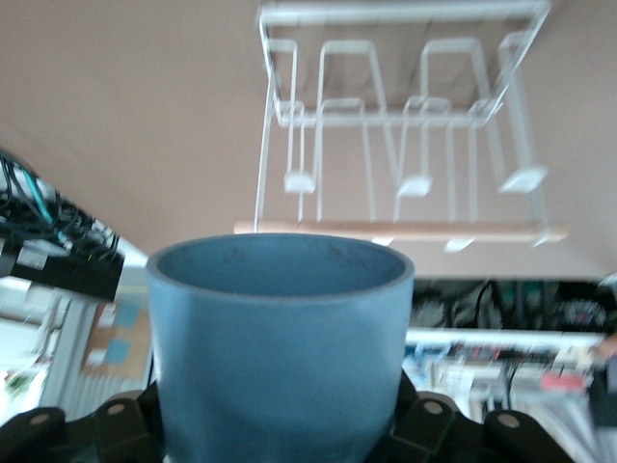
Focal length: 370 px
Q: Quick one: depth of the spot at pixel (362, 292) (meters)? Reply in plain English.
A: The spot at pixel (362, 292) has a depth from the camera of 0.091 m.
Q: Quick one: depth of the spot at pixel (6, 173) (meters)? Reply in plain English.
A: The spot at pixel (6, 173) has a depth from the camera of 0.548 m.
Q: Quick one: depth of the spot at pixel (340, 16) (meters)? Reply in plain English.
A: The spot at pixel (340, 16) has a depth from the camera of 0.309 m.
